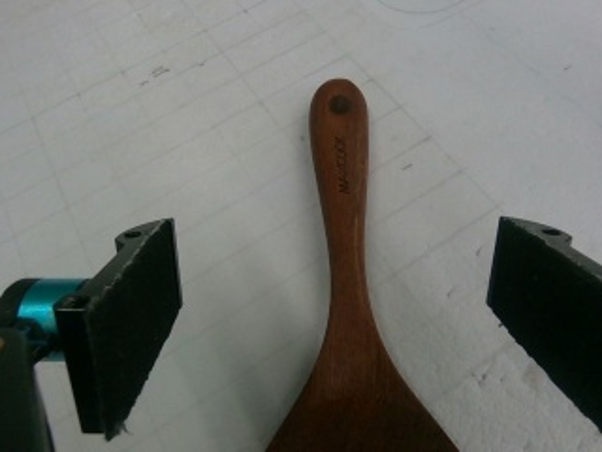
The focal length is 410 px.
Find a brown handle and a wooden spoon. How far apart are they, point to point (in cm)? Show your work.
Brown handle: pixel (339, 123), depth: about 15.8 cm
Wooden spoon: pixel (360, 411), depth: about 11.9 cm
Difference across the image: about 9.4 cm
Depth difference = 15.8 - 11.9 = 3.9 cm
Total distance = sqrt(difference across the image^2 + depth difference^2) = sqrt(9.4^2 + 3.9^2) = 10.2 cm
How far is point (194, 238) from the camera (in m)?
0.158
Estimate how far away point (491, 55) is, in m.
0.183
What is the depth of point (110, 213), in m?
0.167
